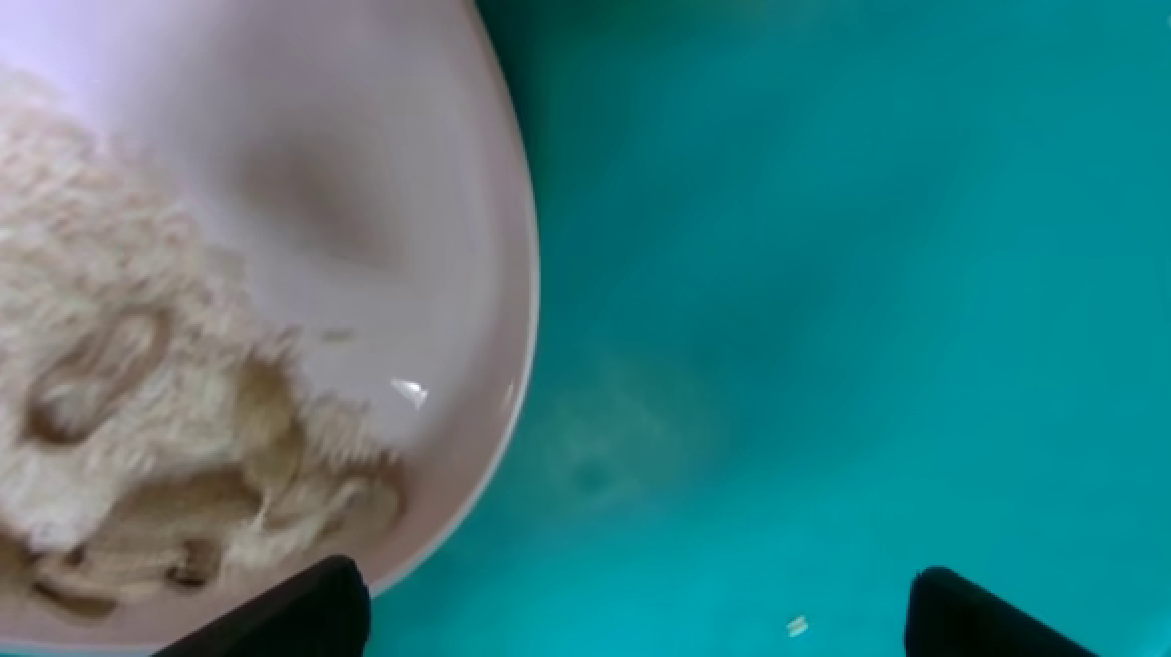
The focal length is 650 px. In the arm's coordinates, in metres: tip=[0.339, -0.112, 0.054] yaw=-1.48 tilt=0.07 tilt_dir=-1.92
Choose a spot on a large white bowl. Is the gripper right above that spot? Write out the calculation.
Large white bowl: pixel (199, 73)
Spot straight below the gripper: (618, 393)
Offset right in the picture ≈ -0.069 m
Offset up in the picture ≈ 0.066 m
Picture right, in the arm's axes = (cos(yaw), sin(yaw)) = (cos(-1.48), sin(-1.48)) = (0.091, -0.996)
Picture up, in the arm's axes = (-sin(yaw), cos(yaw)) = (0.996, 0.091)
Move = offset right × picture right + offset up × picture up = -0.069 × (0.091, -0.996) + 0.066 × (0.996, 0.091) = (0.059, 0.075) m
Goal = tip + move = (0.339, -0.112) + (0.059, 0.075) = (0.398, -0.037) m
Length of the move = √(0.059² + 0.075²) = 0.095 m
Lined up (within 0.02 m)? 0.095 ≥ 0.02, so no
